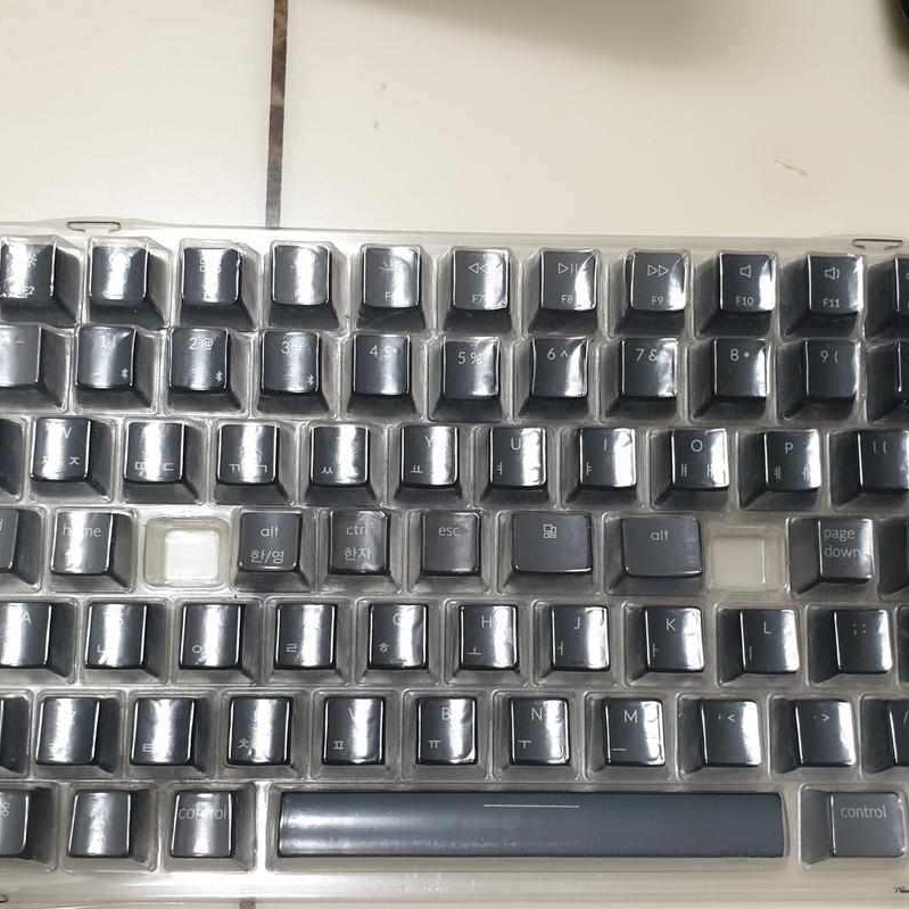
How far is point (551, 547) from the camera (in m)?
0.252
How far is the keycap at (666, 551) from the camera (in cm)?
25.8
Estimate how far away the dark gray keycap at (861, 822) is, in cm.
25.1
